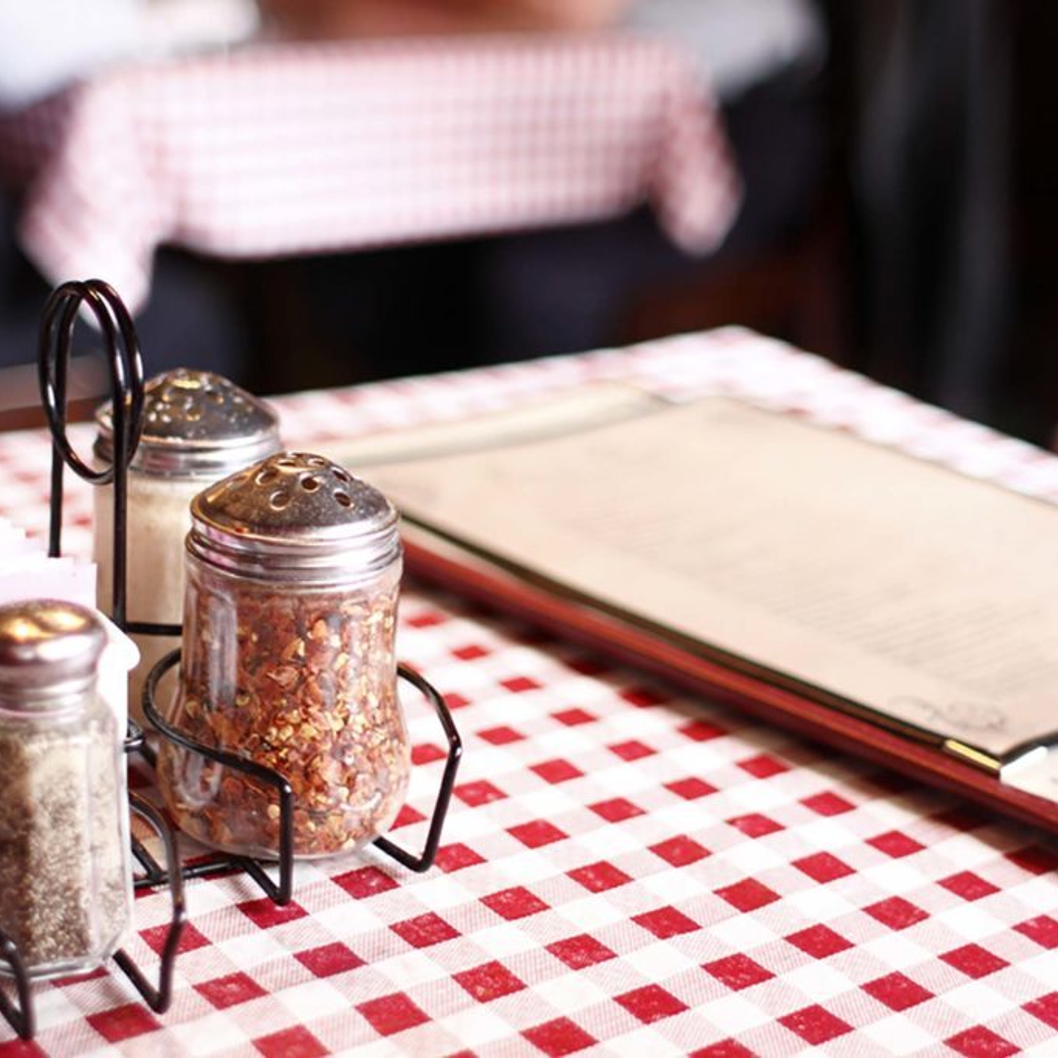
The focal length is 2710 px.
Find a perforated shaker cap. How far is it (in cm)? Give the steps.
Position in the image: (295, 522)
Edges: (194, 518), (397, 529)
Size in pixels = √((397 − 194)² + (529 − 518)²) = 203 px
Real size ≈ 6.6 cm
Depth = focal length × real size ÷ size in pixels = 2710 × 6.6 ÷ 203 = 88.1 cm
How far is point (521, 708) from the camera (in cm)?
107.0
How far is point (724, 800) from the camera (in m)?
1.003
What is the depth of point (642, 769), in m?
1.023
